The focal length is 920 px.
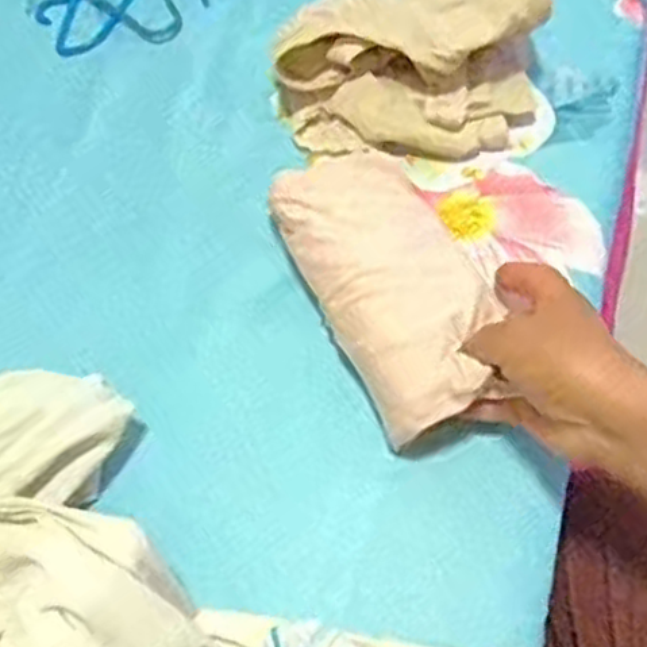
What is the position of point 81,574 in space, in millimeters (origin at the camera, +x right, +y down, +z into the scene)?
(-101, 106, 395)

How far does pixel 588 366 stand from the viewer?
41.3 centimetres

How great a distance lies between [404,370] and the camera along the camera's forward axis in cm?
47.0

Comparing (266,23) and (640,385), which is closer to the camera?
(640,385)

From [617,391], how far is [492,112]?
9.69 inches

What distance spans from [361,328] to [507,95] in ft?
0.682

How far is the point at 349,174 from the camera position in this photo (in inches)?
21.41

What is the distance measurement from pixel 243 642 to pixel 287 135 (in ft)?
1.055

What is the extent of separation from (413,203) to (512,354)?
136 millimetres

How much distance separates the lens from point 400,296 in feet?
1.623

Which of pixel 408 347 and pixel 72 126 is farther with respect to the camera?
pixel 72 126

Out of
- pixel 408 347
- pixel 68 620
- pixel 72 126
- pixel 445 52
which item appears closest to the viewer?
pixel 68 620

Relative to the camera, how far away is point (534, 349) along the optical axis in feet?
1.412

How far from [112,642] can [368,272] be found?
0.227 m

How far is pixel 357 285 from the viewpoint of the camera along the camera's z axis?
50.1 centimetres

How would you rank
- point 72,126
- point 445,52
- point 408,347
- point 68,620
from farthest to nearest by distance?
1. point 72,126
2. point 445,52
3. point 408,347
4. point 68,620

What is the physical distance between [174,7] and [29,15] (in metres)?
0.112

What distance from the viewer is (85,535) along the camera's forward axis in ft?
1.331

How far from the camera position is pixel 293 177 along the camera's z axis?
54.2 cm

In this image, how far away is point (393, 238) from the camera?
517mm

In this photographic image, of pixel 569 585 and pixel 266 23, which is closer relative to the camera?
pixel 569 585

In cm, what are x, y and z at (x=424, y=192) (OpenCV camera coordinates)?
(6.4, -8.2, 57.8)

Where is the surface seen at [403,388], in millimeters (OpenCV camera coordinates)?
(41, 33, 468)
